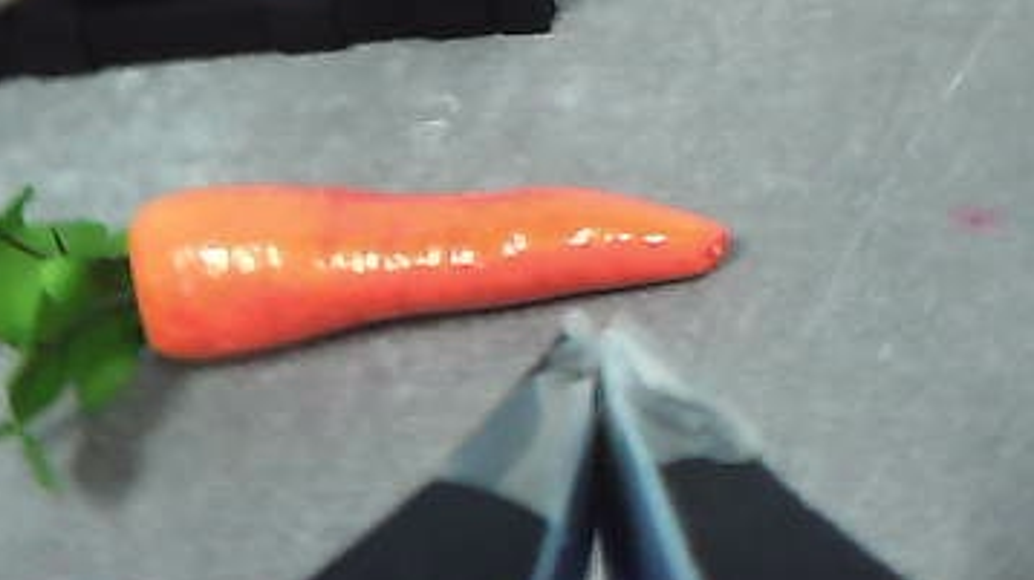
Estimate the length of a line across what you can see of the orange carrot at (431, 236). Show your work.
Actual size ~ 12.1 cm
Edges: (134, 285), (644, 201)
Apparent size = sqrt((644 - 134)**2 + (285 - 201)**2) = 517 px
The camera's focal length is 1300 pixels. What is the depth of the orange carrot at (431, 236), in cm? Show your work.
Depth = focal length * actual size / apparent size = 1300 * 12.1 / 517 = 30.4 cm
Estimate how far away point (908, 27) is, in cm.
36.6
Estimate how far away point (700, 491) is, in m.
0.095
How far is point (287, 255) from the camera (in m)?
0.302
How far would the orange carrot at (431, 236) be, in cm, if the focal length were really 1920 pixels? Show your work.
Depth = focal length * actual size / apparent size = 1920 * 12.1 / 517 = 44.9 cm
